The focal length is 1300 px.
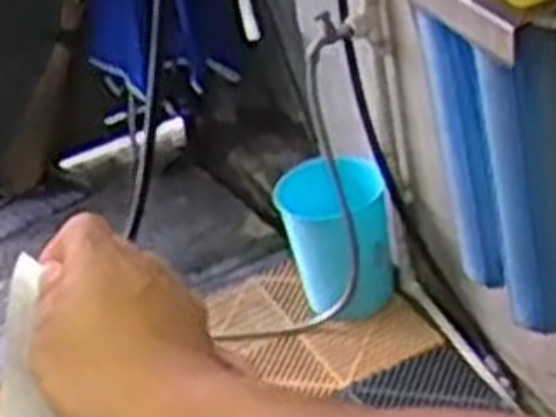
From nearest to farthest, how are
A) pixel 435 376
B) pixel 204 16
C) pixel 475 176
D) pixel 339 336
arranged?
pixel 475 176, pixel 435 376, pixel 339 336, pixel 204 16

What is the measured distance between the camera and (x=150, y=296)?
55.4cm

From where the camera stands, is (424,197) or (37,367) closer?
(37,367)

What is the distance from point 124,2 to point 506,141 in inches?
56.58

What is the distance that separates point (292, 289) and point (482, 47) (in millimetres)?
864

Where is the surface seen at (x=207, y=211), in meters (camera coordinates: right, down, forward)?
(-0.140, 0.006, 2.648)

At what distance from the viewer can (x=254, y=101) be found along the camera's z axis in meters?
2.941

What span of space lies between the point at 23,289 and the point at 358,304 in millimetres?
1574

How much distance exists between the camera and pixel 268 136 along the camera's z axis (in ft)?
9.494

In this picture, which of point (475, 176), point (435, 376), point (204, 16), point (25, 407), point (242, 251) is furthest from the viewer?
point (204, 16)

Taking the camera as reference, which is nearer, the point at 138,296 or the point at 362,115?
the point at 138,296

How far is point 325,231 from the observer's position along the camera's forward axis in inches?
84.71

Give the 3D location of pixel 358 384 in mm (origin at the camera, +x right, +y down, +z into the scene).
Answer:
(128, 280, 2062)

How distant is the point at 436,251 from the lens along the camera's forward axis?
7.092 feet

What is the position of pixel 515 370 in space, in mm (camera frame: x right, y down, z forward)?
(365, 251, 1980)

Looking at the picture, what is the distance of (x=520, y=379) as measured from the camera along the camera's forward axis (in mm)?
1984

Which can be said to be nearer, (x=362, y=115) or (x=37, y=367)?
(x=37, y=367)

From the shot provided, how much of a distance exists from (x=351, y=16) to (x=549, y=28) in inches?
24.79

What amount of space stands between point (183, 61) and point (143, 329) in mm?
2314

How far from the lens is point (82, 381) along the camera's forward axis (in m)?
0.539

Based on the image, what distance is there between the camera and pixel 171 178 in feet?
9.262

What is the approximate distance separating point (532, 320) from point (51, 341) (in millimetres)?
1260

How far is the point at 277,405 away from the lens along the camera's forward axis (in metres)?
0.488
